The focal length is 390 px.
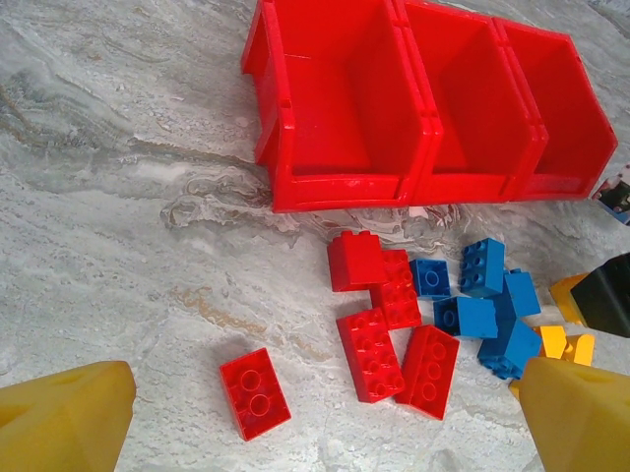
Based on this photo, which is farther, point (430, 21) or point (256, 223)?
point (430, 21)

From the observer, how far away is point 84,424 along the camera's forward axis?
7.6 cm

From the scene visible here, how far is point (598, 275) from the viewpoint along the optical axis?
321 millimetres

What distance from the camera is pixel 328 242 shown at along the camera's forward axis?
0.322 m

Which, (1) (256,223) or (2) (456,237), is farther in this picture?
(2) (456,237)

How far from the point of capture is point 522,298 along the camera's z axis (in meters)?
0.339

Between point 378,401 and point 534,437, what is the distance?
8.67 inches

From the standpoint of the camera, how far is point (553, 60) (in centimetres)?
43.6

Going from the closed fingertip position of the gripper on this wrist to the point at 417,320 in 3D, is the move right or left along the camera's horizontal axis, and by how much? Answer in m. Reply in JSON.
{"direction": "right", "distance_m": 0.077}

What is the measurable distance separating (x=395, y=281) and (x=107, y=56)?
289 millimetres

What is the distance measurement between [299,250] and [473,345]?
18.0 centimetres

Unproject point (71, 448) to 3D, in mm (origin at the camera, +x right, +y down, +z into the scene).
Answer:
(-47, 40, 73)

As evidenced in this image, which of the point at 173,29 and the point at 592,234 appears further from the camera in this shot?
the point at 592,234

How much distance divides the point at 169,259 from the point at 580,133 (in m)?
0.437

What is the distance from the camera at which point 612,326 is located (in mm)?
320

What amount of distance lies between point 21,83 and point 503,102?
39.9cm

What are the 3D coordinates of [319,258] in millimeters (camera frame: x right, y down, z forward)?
(0, 17, 314)

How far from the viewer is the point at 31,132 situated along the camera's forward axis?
263mm

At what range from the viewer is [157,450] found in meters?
0.232

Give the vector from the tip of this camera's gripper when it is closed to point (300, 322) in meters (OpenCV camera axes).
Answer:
(-0.016, 0.029, 0.198)

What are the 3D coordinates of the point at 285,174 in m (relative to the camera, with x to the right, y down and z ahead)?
(-0.023, -0.043, 0.270)

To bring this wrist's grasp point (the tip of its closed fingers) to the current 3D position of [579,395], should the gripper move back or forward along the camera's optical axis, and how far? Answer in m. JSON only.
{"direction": "back", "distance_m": 0.020}

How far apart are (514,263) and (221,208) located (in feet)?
0.971

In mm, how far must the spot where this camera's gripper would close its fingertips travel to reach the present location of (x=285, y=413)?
172

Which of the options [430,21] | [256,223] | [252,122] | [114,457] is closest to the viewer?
[114,457]

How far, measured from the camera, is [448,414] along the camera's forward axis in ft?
1.025

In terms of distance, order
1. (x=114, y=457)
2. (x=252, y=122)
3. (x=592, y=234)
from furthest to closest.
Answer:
(x=592, y=234) → (x=252, y=122) → (x=114, y=457)
